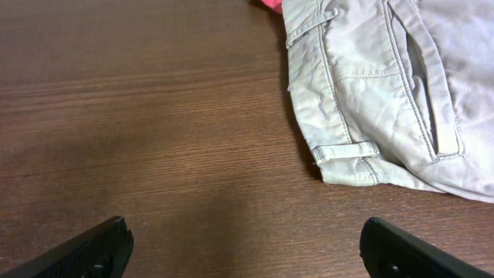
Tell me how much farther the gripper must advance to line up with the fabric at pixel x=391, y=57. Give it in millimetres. 139 millimetres.
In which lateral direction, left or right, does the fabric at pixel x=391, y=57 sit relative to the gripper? Right.
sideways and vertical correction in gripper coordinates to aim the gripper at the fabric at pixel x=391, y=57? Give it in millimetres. Right by 118 millimetres, then up by 47 millimetres.
